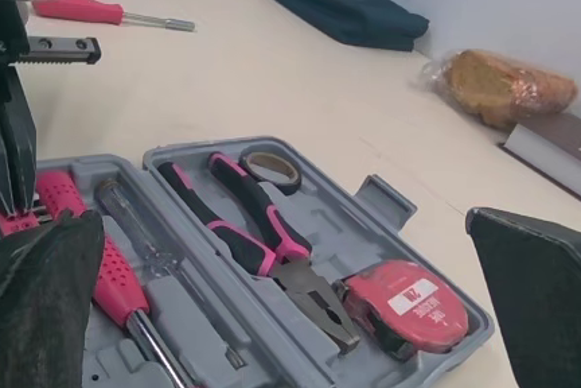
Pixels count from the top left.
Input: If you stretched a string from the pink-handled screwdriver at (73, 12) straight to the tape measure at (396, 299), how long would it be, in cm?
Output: 40.7 centimeters.
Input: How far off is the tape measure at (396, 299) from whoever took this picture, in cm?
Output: 27.1 centimeters.
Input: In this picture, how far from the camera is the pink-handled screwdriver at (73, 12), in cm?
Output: 51.2 centimeters.
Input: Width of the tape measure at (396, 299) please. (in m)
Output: 0.055 meters.
